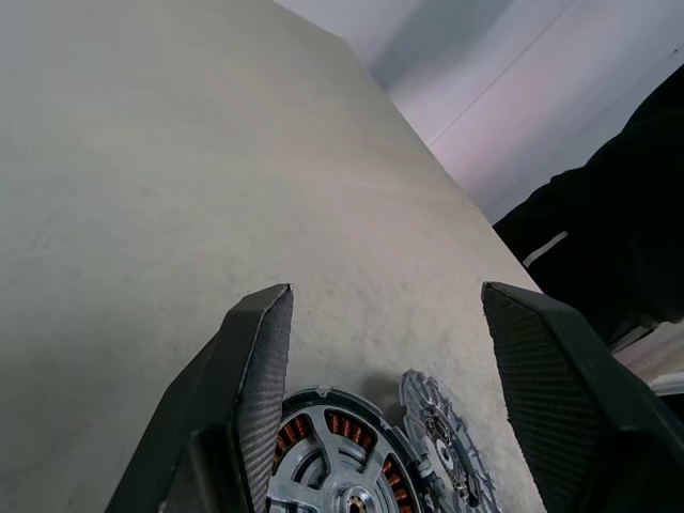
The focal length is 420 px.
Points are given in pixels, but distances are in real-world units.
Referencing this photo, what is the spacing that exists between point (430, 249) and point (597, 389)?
368 millimetres

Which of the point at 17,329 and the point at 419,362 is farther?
the point at 419,362

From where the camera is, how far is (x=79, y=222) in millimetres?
186

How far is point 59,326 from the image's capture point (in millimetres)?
152

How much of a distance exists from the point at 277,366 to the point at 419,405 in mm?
149

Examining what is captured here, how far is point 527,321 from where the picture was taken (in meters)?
0.081

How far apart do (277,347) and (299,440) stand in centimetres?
9.3

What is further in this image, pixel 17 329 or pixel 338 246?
pixel 338 246

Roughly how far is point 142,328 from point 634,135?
0.935m

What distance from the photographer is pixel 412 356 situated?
283mm

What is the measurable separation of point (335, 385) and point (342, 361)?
0.017 meters

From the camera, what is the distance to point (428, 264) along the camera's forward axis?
1.304ft

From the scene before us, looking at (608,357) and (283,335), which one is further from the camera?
(283,335)

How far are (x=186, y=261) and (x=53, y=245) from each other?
0.056 m

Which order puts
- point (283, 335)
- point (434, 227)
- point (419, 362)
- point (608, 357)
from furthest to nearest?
point (434, 227) → point (419, 362) → point (283, 335) → point (608, 357)

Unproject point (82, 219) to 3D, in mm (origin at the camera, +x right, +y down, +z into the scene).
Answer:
(-117, -18, 188)

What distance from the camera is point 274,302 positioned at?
87 millimetres

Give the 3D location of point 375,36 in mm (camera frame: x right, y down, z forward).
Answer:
(66, -447, 841)

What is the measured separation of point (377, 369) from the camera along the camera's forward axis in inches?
9.92

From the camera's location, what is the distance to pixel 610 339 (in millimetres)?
849

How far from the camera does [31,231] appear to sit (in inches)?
6.65

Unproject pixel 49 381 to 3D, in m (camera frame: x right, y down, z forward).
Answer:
(-0.097, 0.040, 0.137)

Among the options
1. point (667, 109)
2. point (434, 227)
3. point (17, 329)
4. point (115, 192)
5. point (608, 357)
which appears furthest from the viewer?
point (667, 109)
